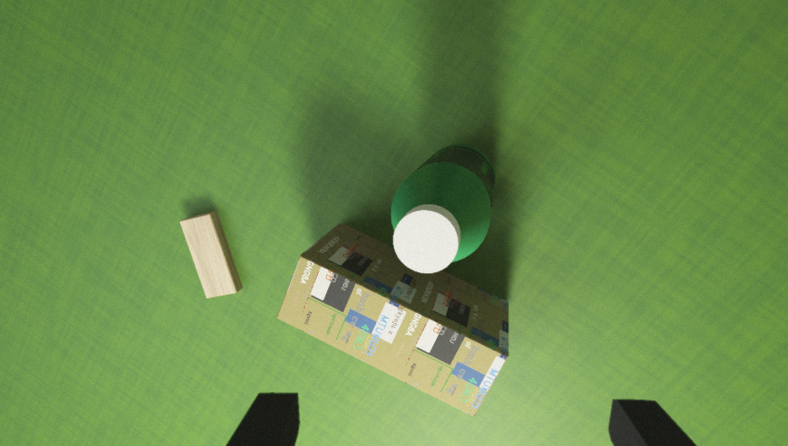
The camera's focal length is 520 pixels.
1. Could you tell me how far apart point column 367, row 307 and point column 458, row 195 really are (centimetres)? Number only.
11.7
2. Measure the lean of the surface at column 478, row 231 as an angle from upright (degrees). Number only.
23
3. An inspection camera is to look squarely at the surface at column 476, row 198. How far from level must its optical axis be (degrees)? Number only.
23
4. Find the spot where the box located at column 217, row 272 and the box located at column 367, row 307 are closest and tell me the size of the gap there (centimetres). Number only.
7.5
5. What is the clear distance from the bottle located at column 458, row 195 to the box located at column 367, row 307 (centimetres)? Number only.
4.5
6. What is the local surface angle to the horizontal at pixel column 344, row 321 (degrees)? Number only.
0
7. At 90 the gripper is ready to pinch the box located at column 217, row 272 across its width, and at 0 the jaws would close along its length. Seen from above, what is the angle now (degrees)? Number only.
75
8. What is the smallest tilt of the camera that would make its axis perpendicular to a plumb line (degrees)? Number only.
71
